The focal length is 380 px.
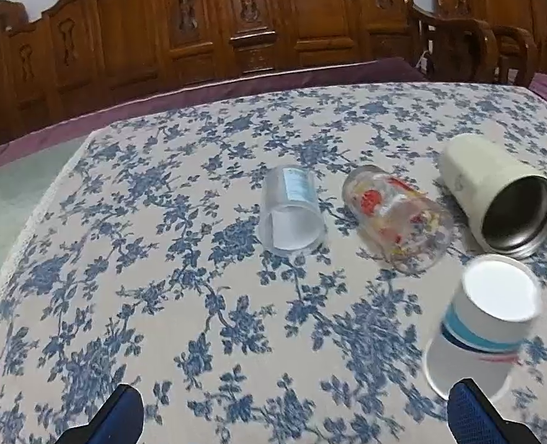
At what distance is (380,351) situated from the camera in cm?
26.0

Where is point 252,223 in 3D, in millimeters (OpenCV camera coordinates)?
(-22, 1, 403)

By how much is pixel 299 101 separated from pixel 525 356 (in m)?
0.581

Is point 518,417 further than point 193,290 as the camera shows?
No

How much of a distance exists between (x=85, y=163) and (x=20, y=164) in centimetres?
26.9

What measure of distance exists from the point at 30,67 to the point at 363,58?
133.0cm

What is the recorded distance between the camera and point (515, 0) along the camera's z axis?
1.148 m

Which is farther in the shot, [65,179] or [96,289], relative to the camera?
[65,179]

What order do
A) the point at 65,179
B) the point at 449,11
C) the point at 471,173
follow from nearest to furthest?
1. the point at 471,173
2. the point at 65,179
3. the point at 449,11

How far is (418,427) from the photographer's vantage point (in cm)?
20.7

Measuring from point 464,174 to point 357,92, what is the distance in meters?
0.425

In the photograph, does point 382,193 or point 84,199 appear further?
point 84,199

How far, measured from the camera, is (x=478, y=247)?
0.330 metres

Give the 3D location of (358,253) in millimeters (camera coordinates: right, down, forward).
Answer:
(79, 28, 347)

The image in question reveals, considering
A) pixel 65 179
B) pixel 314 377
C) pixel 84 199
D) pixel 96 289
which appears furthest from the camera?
pixel 65 179

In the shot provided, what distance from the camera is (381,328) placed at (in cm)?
27.5

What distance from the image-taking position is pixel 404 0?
1.202 meters

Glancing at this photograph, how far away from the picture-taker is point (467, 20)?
31.84 inches

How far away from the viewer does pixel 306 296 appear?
0.311m

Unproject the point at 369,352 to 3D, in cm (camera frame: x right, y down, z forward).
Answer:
(7.0, 9.4, 26.0)

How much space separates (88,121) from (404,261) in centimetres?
127.1

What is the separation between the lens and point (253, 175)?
48.3 cm

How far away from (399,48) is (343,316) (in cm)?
129.7
